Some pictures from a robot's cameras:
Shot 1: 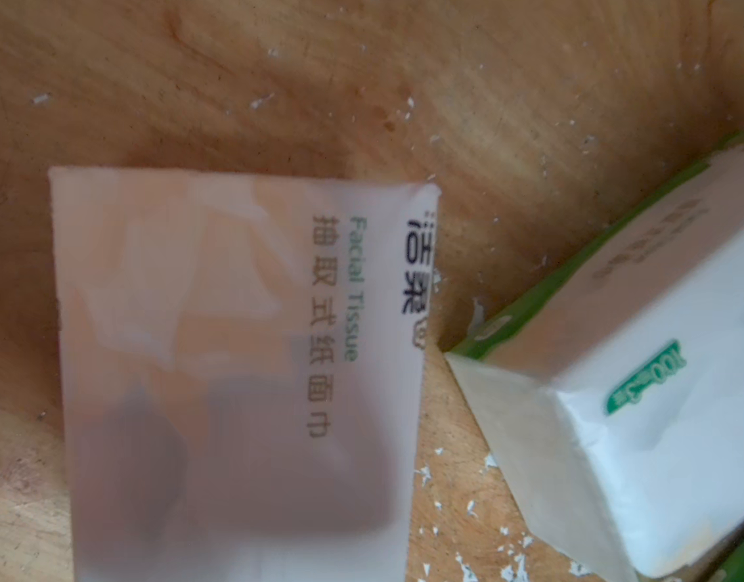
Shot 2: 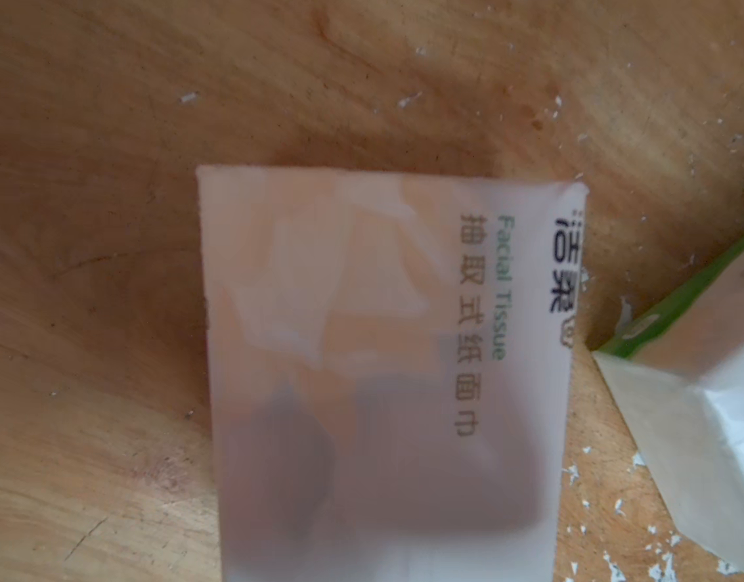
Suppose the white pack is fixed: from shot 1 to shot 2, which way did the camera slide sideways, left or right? left
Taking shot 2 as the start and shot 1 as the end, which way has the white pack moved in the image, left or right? left
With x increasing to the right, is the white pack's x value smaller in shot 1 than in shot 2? yes
